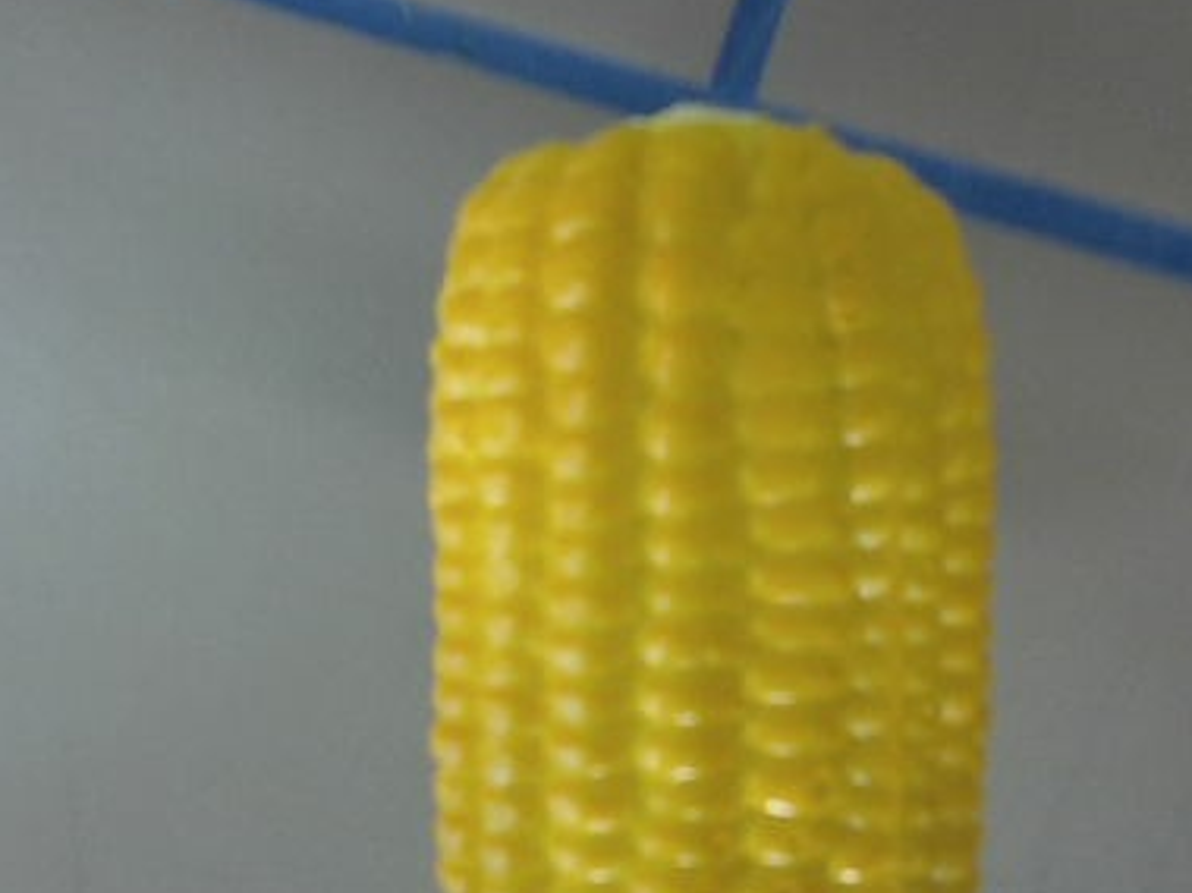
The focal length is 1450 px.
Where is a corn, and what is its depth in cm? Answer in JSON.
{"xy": [712, 460], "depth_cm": 12.3}
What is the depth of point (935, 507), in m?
0.130
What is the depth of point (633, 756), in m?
0.127
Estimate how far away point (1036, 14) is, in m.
0.277
